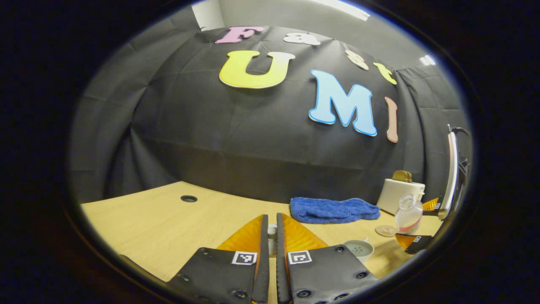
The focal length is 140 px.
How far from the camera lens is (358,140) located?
1.709ft

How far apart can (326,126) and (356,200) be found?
0.406 metres

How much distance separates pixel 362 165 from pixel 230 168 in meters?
0.588

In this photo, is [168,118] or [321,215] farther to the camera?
[168,118]

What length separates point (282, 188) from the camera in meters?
0.522

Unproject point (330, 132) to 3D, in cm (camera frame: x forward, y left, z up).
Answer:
(51.9, -25.6, 11.0)

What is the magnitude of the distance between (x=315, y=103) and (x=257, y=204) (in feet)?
1.709

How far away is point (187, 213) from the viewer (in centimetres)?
27.3

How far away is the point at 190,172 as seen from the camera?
20.08 inches

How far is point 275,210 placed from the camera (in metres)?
0.437

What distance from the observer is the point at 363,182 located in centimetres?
52.6

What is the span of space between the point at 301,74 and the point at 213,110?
44.3 cm

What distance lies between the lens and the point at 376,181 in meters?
0.527

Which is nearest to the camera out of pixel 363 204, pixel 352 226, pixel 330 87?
pixel 352 226

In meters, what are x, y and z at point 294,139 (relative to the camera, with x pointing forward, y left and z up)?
(0.516, -0.096, 0.072)

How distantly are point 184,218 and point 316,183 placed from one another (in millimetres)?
488

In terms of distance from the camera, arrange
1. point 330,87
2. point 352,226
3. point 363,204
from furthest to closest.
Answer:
1. point 330,87
2. point 363,204
3. point 352,226

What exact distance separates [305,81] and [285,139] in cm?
33.8

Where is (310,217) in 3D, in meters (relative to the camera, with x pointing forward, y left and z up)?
(0.364, -0.126, -0.217)

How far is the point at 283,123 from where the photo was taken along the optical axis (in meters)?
0.515

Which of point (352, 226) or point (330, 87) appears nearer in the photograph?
point (352, 226)

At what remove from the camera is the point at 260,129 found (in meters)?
0.511

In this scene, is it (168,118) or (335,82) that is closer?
(168,118)
